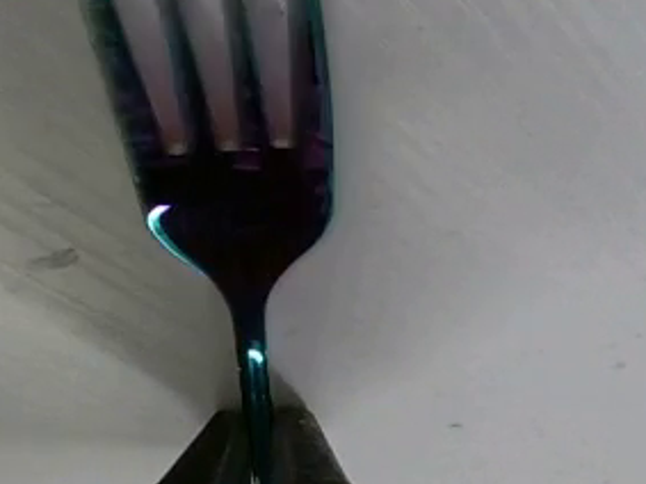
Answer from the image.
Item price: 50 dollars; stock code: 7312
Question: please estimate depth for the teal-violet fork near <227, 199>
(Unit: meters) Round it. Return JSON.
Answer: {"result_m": 0.11}

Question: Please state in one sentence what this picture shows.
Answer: The picture shows a shiny fork with a dark teal and violet finish between dark gripper fingers, over a pale surface.

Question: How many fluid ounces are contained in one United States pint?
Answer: One United States pint contains 16 United States fluid ounces.

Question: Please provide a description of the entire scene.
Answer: A dark, glossy metallic object with several prongs and a narrow neck lies against a pale, lightly marked surface. Its finish shows teal and violet tints with bright highlights. Dark gripper tips are visible at the bottom edge, on either side of the neck.

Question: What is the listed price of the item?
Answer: 50 dollars

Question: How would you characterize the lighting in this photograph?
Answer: Rather dim, with soft shadows.

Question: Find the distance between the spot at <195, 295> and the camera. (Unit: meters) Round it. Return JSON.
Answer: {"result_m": 0.12}

